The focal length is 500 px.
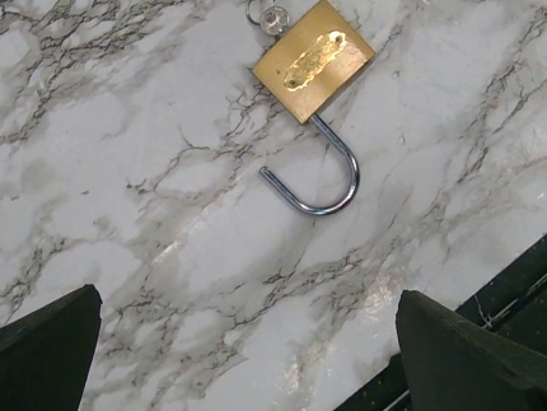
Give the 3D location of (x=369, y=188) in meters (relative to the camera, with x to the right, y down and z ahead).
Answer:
(0.066, -0.011, 0.348)

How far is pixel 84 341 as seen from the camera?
0.442 ft

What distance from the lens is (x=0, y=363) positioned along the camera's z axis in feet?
0.305

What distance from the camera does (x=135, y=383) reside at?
0.364m

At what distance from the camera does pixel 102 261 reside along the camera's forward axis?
36.2 cm

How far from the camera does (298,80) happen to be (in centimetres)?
33.2

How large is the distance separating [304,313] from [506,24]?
0.781 ft

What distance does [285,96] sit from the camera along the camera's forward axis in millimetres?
335

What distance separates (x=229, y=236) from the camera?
13.99 inches

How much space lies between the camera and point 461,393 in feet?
0.327

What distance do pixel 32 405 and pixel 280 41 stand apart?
10.98 inches

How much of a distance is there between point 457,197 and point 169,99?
21.1 centimetres

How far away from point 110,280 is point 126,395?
88 millimetres

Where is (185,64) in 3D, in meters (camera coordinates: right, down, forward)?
(-0.062, -0.098, 0.353)

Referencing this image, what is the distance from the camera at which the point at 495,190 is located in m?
0.342

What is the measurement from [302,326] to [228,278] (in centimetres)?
6.3

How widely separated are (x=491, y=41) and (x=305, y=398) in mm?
279

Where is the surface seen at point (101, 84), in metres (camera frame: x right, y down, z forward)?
(-0.122, -0.085, 0.358)
